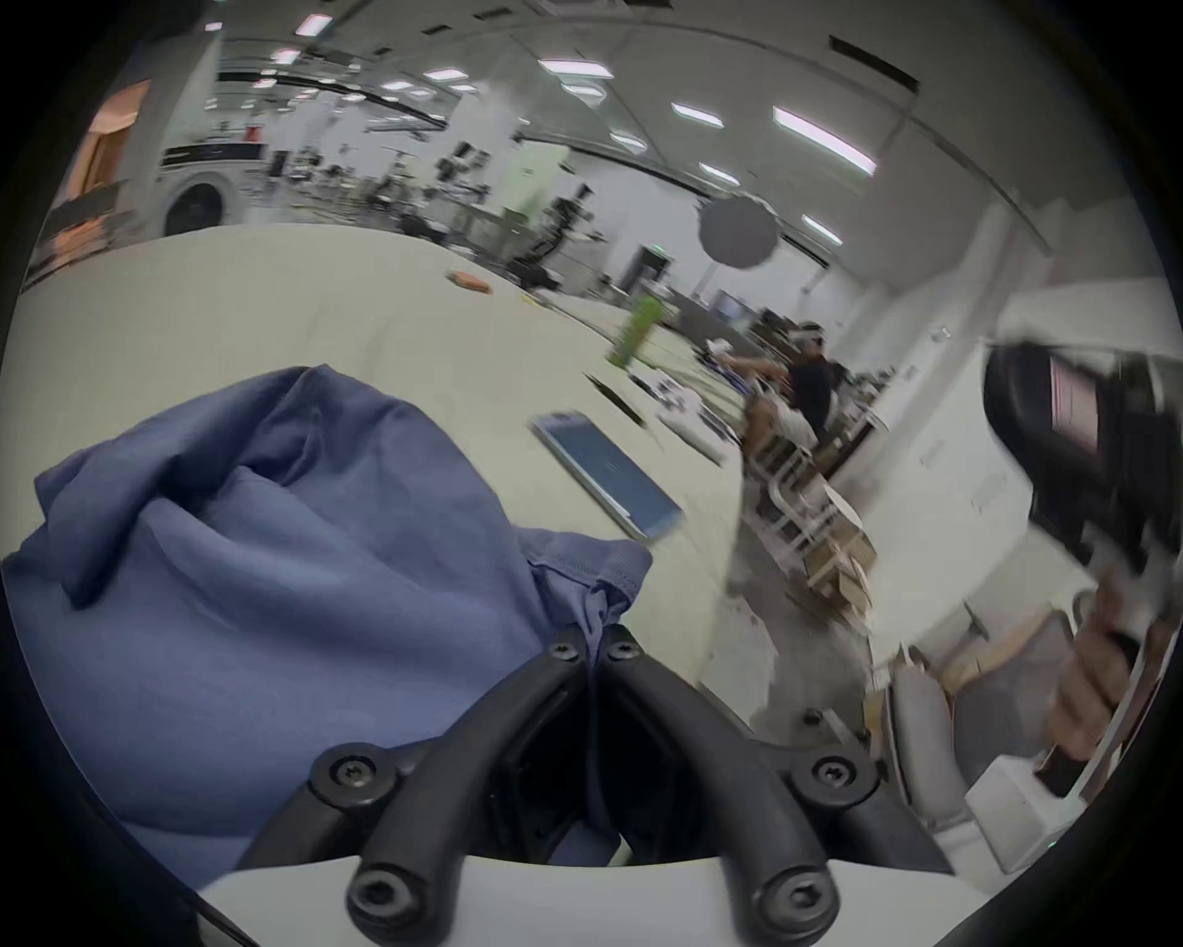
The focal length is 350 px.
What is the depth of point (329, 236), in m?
0.52
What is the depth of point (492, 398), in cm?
31.7
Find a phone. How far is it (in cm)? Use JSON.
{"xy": [638, 504], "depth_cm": 28.4}
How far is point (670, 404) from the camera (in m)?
0.50
